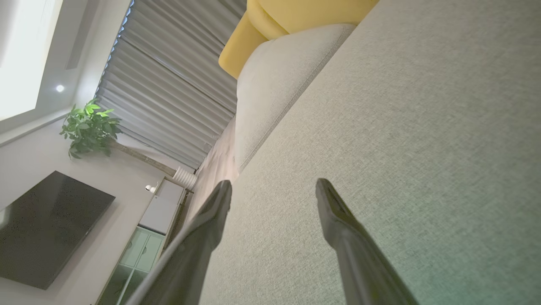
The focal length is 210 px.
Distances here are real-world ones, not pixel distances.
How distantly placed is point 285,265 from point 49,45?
3.69m

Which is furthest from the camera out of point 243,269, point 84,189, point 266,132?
point 84,189

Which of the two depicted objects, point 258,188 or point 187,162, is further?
point 187,162

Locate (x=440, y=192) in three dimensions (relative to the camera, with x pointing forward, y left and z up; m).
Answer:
(0.129, -0.108, -0.014)

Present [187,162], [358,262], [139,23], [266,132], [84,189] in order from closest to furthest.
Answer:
[358,262] < [266,132] < [84,189] < [139,23] < [187,162]

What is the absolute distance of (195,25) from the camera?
9.991 feet

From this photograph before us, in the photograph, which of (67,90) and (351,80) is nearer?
(351,80)

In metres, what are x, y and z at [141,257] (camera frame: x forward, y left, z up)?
(2.031, 1.280, -0.870)

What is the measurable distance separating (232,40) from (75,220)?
2635mm

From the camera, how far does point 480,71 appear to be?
14.0 centimetres

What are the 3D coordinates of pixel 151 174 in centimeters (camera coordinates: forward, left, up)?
(341.5, 196.0, -7.5)

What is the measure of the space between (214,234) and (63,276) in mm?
2694

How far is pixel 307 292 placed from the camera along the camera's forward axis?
0.17 m

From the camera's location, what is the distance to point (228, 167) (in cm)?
222.5

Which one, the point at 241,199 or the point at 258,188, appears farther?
the point at 241,199

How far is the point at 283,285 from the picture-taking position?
0.19 m

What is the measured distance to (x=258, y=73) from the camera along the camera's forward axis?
1.10m

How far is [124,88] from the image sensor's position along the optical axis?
10.971 feet

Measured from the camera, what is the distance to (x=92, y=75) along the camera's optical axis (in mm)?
3155

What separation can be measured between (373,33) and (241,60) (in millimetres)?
2600

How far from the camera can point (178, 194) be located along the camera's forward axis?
297.7cm

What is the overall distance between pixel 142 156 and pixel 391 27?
365.7 centimetres

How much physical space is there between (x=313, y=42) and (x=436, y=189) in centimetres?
61.5
